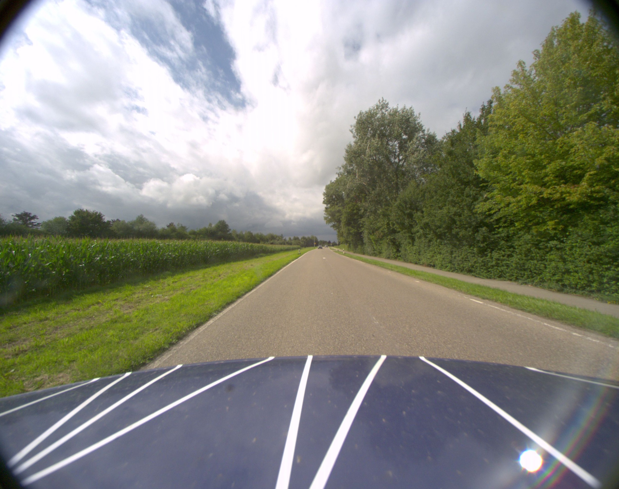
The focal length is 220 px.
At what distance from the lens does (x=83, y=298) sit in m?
7.48

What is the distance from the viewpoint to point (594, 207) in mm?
8801

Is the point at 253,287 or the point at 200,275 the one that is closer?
the point at 253,287

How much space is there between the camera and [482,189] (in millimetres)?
13033

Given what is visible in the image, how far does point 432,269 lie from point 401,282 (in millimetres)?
9441

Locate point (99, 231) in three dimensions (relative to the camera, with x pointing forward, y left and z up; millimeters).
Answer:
(62463, 60764, 4515)

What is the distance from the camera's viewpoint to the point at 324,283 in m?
9.17

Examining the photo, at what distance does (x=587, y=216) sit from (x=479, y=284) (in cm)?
429

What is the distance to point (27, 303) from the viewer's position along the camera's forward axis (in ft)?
22.2

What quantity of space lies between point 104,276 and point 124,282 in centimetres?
169

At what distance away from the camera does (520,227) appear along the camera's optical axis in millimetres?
10279

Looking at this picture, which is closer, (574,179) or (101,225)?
(574,179)

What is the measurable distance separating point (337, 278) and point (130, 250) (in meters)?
10.0

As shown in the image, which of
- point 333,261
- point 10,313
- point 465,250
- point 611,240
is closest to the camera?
point 10,313

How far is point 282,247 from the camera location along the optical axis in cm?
5490

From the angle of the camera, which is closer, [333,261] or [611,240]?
[611,240]

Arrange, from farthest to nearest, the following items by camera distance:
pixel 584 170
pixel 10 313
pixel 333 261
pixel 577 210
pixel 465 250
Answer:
1. pixel 333 261
2. pixel 465 250
3. pixel 577 210
4. pixel 584 170
5. pixel 10 313

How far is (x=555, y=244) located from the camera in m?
8.69

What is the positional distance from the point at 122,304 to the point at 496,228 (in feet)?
52.6

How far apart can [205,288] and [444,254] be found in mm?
16120

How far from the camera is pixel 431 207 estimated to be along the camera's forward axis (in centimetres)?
1718

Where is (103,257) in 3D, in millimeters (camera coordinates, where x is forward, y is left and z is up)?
(9126, 8717, -468)

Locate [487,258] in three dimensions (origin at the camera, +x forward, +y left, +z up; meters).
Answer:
(11.93, -9.71, -0.62)
